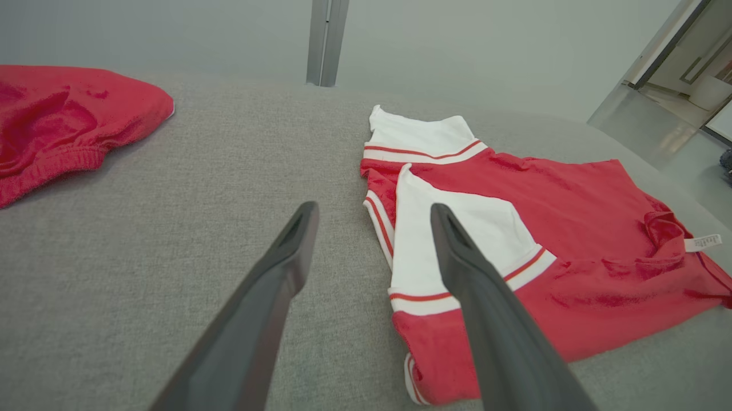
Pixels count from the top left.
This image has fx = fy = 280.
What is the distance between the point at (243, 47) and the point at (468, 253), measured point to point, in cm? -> 70
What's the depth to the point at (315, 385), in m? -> 0.15
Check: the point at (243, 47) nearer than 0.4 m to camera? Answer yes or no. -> no
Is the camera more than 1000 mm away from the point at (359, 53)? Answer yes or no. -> no
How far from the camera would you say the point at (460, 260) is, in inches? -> 3
